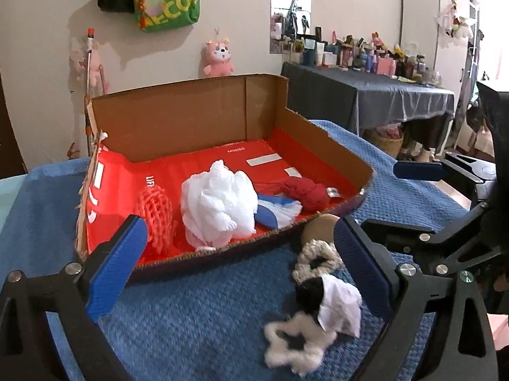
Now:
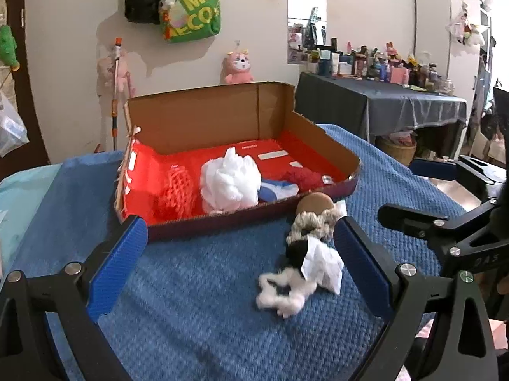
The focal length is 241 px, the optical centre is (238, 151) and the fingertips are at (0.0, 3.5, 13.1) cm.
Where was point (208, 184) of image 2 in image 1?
[191, 209]
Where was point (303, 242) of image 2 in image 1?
[318, 283]
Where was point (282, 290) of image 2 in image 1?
[294, 342]
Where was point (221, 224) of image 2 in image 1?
[210, 259]
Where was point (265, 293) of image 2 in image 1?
[275, 348]
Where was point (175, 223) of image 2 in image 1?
[154, 266]
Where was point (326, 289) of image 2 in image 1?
[345, 334]
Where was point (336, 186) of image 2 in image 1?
[347, 202]
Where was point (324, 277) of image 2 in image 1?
[344, 324]
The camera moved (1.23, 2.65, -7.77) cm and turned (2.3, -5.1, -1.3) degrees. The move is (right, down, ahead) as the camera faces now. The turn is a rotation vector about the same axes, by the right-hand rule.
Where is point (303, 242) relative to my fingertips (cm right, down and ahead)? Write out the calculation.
Match in image 1: (318, 283)
Lens distortion: too large to triangulate
Estimated depth ≈ 25.4 cm
Right of the camera ≈ 7.5 cm
Down from the camera ≈ 10.5 cm
From the fingertips = (right, down, depth) − fingertips = (7.5, 10.5, 25.4) − (0.0, 3.5, 13.1) = (7.5, 7.0, 12.3) cm
If I closed now, would that point be between the fingertips? no
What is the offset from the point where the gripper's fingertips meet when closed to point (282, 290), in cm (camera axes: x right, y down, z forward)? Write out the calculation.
Match in image 1: (294, 342)
Lens distortion: too large to triangulate
Estimated depth ≈ 22.8 cm
Right of the camera ≈ 4.7 cm
Down from the camera ≈ 15.2 cm
From the fingertips = (right, down, depth) − fingertips = (4.7, 15.2, 22.8) − (0.0, 3.5, 13.1) = (4.7, 11.7, 9.7) cm
If I closed now, would that point be between the fingertips? no
